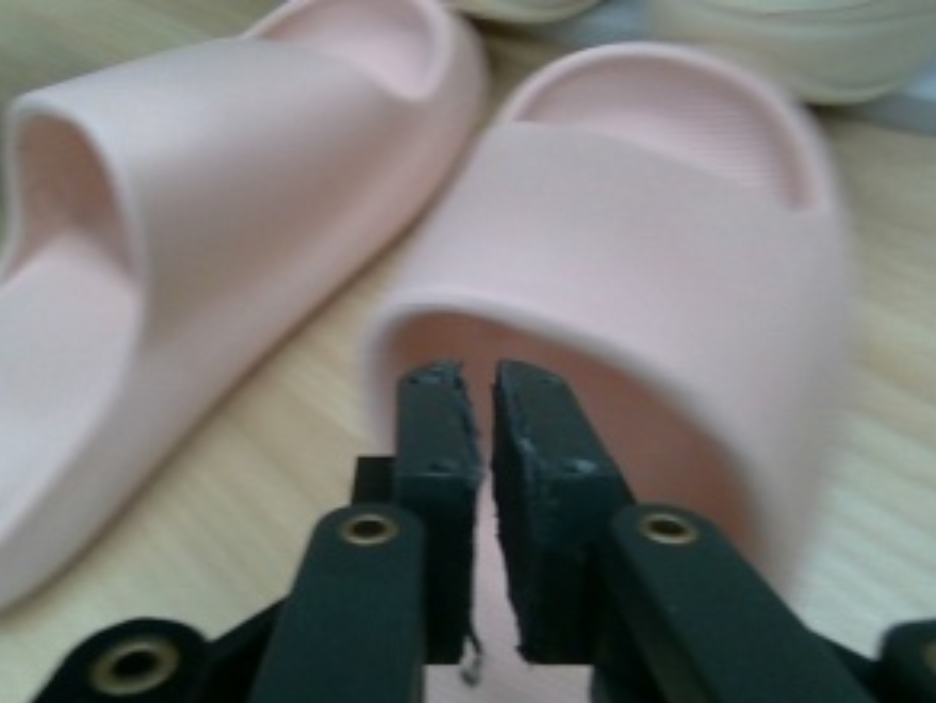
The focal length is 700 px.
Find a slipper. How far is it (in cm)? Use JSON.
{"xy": [222, 167], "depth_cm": 17.7}
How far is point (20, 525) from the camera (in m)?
0.196
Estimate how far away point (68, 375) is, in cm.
21.5
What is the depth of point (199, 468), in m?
0.217
